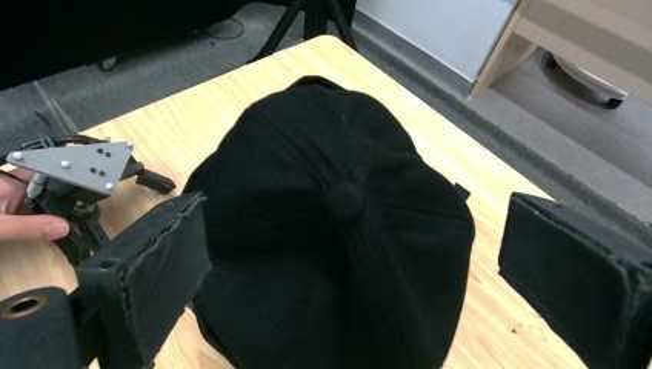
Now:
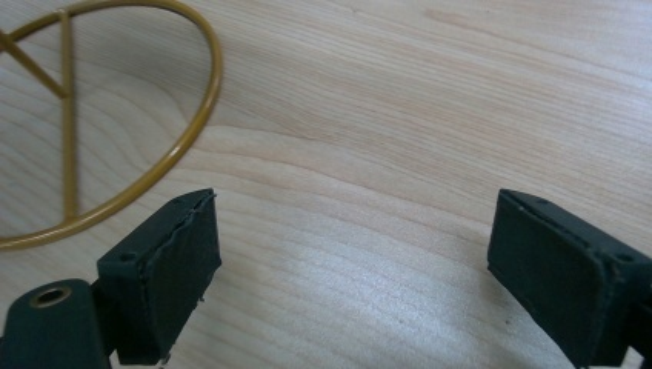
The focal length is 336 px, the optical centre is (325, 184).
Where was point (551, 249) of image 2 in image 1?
on the gripper
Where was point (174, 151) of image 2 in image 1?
out of view
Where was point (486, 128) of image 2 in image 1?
out of view
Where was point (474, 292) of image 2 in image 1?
out of view
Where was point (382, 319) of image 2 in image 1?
out of view
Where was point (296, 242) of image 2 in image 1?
out of view
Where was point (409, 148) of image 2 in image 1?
out of view
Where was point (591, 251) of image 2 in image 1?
on the gripper
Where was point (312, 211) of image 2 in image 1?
out of view
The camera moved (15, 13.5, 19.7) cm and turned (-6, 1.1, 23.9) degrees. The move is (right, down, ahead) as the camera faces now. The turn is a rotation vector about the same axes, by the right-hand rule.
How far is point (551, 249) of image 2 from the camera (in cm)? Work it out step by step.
In image 1: it moves with the camera, so can't triangulate
Depth ≈ 7.0 cm
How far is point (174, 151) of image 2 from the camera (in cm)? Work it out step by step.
In image 1: out of view, so can't triangulate
Depth ≈ 14.0 cm
